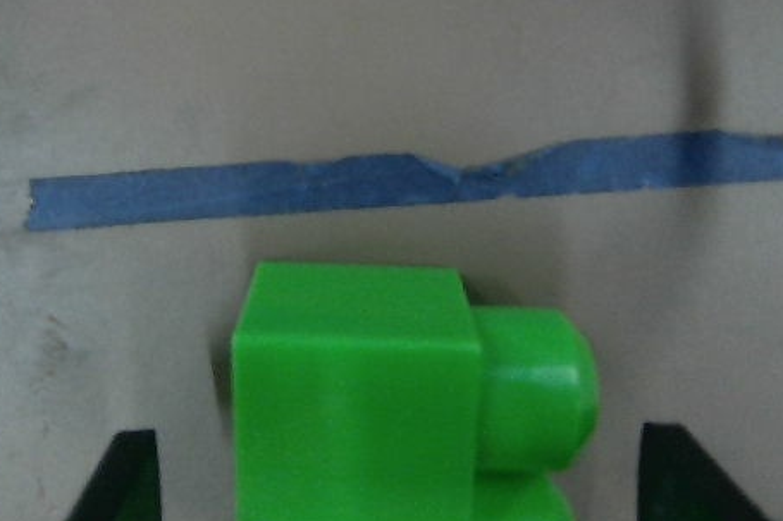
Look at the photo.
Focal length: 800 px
> Which direction, up or down in its own view, must the hand go to point right at the green block located at <384, 423>?
up
> Can you tell how far the green block located at <384, 423> is from the camera? A rough figure will do.
5 in
